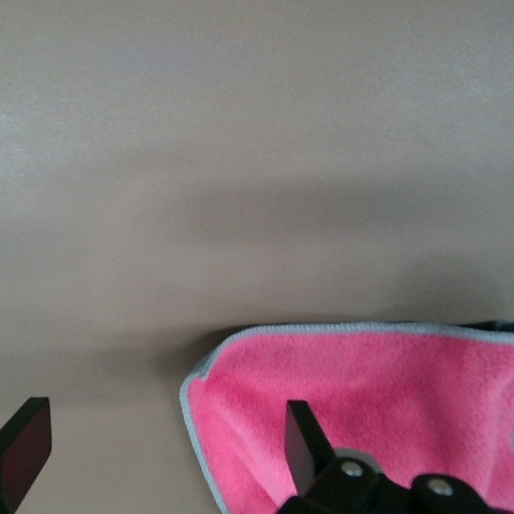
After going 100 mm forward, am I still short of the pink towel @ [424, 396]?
Nope.

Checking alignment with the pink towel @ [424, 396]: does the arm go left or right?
Right, I think.

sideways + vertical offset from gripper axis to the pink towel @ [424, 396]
Shift 135 mm to the right and 24 mm down.

